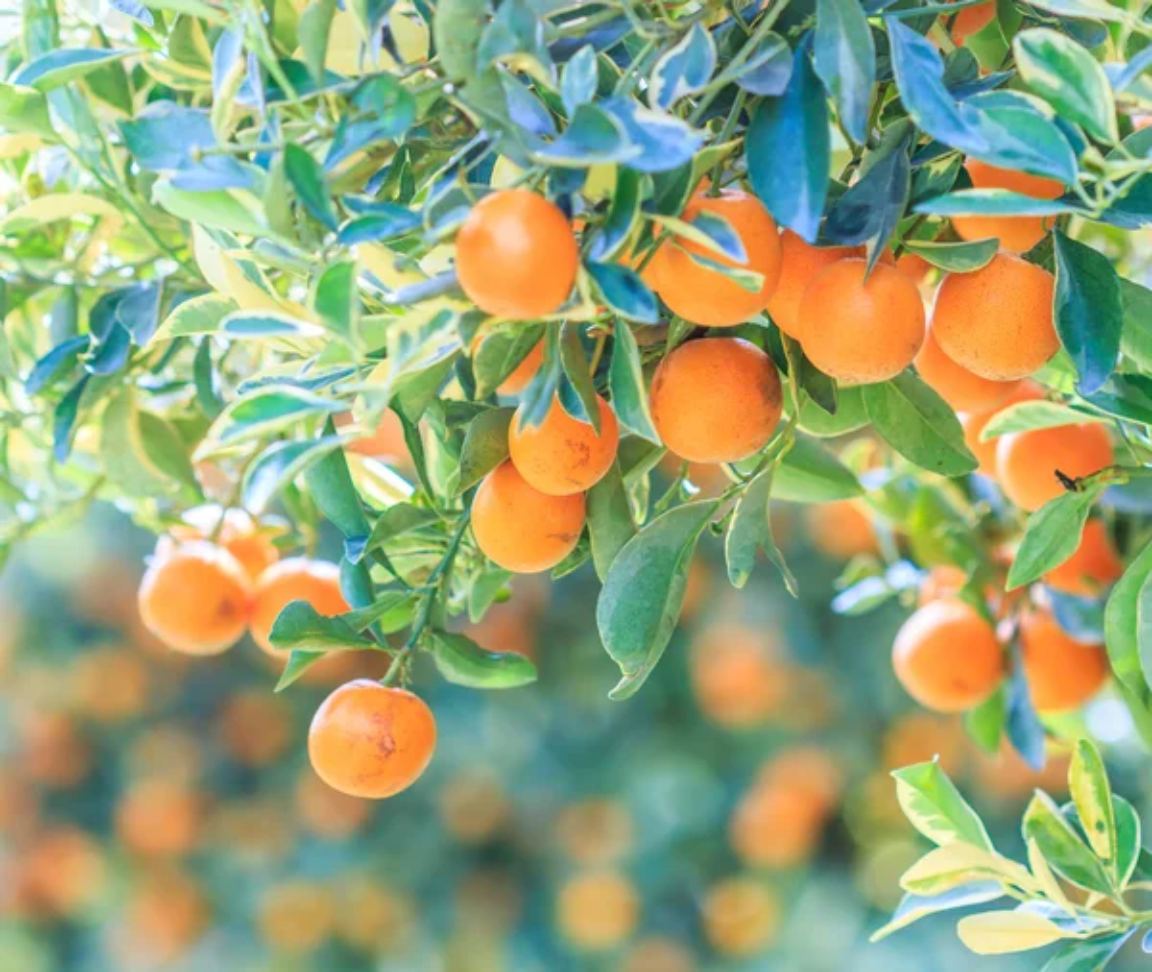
Q1. When you look at this picture and think about how far things are from the camera, which would you say is nearer, the surface at column 227, row 577 or the orange seen at column 715, row 285? Reply in plain English.
A1. Pretty sure it's the orange seen at column 715, row 285.

Q2. What margin of depth does the surface at column 331, row 755 have over the surface at column 300, row 233? Measure in cm. Reply in plain English.
A2. 11.2 cm, approximately.

Q3. From where this photo was taken, how far away is the green leaf seen at column 648, row 592? Measure in cm. Reply in plain English.
A3. Somewhere near 77.8 cm.

Q4. Check whether the distance from the camera to the surface at column 1024, row 131 exceeds 44 cm. Write 1 for yes and 0 for no.
A4. 1

Q5. How far do you reckon the green leaf seen at column 648, row 592 is from the orange seen at column 715, row 285? Measure in cm. Reply in plain English.
A5. I'd say 13.6 cm.

